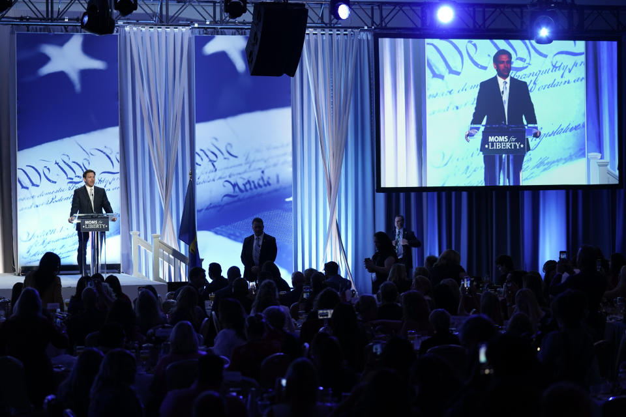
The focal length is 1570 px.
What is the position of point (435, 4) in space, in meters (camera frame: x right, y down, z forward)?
(1.73, -2.90, 22.23)

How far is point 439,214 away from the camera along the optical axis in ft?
82.4

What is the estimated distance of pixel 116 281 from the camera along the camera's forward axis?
44.0ft

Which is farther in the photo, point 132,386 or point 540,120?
point 540,120

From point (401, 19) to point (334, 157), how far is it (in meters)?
2.52

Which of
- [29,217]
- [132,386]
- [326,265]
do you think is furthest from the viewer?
[29,217]

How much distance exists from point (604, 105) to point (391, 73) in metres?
3.30

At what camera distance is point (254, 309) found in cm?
1135

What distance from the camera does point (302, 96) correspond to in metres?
24.3

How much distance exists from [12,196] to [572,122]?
8254 mm

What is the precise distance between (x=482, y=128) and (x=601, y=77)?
2.08 m

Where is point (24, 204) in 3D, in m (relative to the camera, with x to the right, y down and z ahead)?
(-4.13, -0.05, 22.48)

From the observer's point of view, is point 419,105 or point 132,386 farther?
point 419,105

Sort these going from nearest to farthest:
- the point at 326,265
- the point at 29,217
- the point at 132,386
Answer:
the point at 132,386
the point at 326,265
the point at 29,217

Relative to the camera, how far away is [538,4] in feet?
67.4

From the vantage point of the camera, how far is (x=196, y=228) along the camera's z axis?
916 inches

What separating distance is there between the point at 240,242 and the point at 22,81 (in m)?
4.02

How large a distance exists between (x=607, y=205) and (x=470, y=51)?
4.31 meters

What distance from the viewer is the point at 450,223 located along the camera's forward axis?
2517 cm

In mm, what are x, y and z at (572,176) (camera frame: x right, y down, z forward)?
(3834, -467, 23157)

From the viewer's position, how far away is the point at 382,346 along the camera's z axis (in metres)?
7.26

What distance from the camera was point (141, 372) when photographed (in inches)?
353
